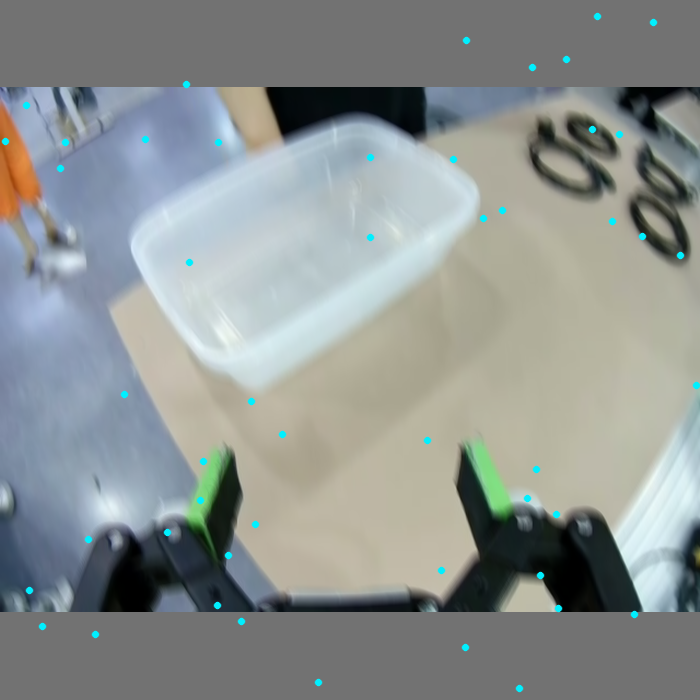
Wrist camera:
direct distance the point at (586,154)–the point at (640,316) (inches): 15.8
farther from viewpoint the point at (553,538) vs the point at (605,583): point at (553,538)
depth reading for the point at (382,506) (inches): 14.0
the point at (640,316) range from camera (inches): 18.3
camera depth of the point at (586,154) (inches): 25.1
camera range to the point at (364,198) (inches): 20.5
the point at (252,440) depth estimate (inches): 14.9
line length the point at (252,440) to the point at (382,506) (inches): 5.6
